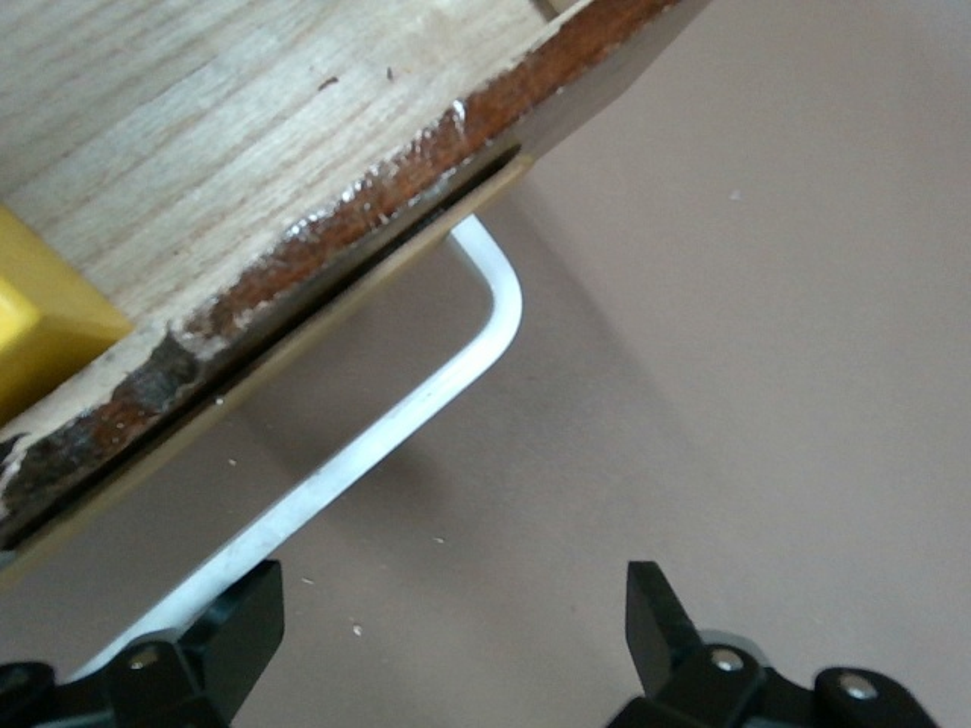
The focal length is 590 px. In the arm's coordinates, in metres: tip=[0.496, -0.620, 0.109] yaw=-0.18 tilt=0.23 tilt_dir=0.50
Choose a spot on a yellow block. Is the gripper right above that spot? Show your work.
Yellow block: at (58, 322)
Spot straight below the gripper: (425, 515)
Offset right in the picture ≈ -0.079 m
Offset up in the picture ≈ 0.069 m
Picture right, in the arm's axes = (cos(yaw), sin(yaw)) = (cos(-0.18), sin(-0.18)) = (0.984, -0.179)
Picture up, in the arm's axes = (-sin(yaw), cos(yaw)) = (0.179, 0.984)
Move = offset right × picture right + offset up × picture up = -0.079 × (0.984, -0.179) + 0.069 × (0.179, 0.984) = (-0.065, 0.082) m
New position = tip + move = (0.496, -0.620) + (-0.065, 0.082) = (0.431, -0.538) m
Distance to move = √((-0.065)² + 0.082²) = 0.105 m
Lined up (within 0.02 m)? 0.105 ≥ 0.02, so no
